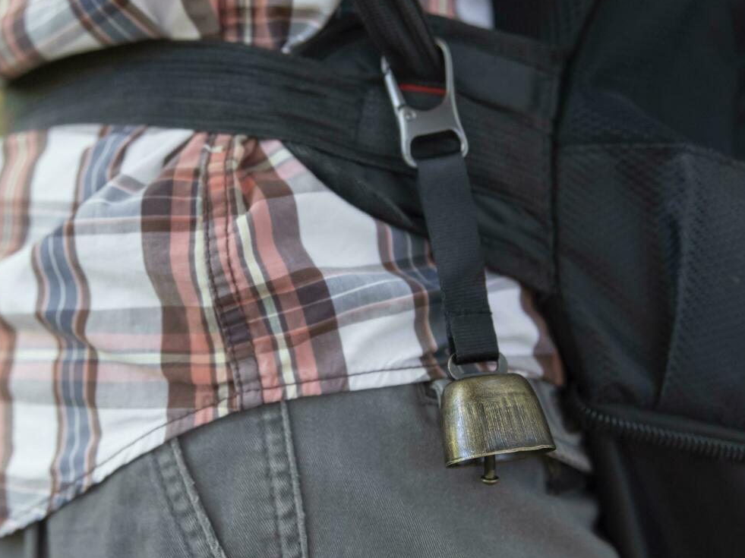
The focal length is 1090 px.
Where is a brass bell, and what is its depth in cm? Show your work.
Location: (490, 418)
Endpoints: (442, 410), (549, 428)
Apparent size = √((549 − 442)² + (428 − 410)²) = 109 px
Actual size ≈ 4.8 cm
Distance = focal length × actual size ÷ apparent size = 1090 × 4.8 ÷ 109 = 48.0 cm
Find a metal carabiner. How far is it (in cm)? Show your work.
Location: (425, 117)
Endpoints: (417, 167), (434, 39)
Apparent size = √((434 − 417)² + (167 − 39)²) = 129 px
Actual size ≈ 6.2 cm
Distance = focal length × actual size ÷ apparent size = 1090 × 6.2 ÷ 129 = 52.4 cm
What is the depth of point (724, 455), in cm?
53.6
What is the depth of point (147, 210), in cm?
50.2
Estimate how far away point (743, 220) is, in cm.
53.9
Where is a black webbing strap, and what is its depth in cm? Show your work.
Location: (459, 257)
Endpoints: (438, 157), (478, 360)
Apparent size = √((478 − 438)² + (360 − 157)²) = 207 px
Actual size ≈ 9.6 cm
Distance = focal length × actual size ÷ apparent size = 1090 × 9.6 ÷ 207 = 50.6 cm
